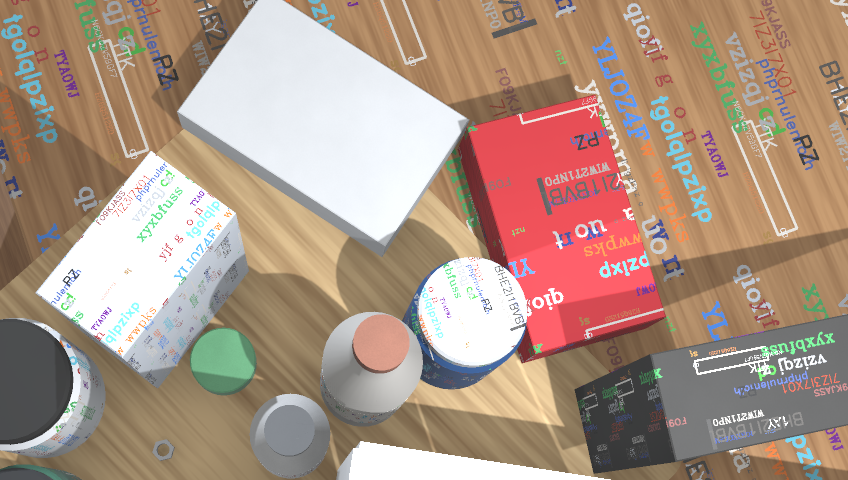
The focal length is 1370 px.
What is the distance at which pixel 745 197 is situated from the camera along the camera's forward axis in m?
1.002

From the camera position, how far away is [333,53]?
0.953 meters

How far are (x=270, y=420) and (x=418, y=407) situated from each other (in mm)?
164

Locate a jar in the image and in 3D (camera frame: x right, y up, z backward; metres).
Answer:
(466, 321), at (0.026, -0.049, -0.828)

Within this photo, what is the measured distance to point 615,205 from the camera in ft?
3.049

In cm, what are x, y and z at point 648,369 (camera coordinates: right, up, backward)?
(12.5, -7.2, -76.1)

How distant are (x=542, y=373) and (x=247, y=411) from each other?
207 millimetres

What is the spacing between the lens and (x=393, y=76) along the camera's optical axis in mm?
953

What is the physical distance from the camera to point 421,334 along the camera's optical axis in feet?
2.758

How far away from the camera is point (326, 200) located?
932 millimetres

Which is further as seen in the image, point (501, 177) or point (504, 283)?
point (501, 177)

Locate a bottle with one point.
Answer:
(369, 368)

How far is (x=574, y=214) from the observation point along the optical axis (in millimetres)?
926

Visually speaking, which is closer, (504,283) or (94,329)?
(94,329)

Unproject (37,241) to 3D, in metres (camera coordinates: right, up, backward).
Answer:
(-0.269, -0.001, -0.952)

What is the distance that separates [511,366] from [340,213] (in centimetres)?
16.3

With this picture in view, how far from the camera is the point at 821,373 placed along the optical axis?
757 mm

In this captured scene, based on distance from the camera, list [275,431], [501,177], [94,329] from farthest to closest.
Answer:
[501,177]
[275,431]
[94,329]

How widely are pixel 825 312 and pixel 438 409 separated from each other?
0.954 ft
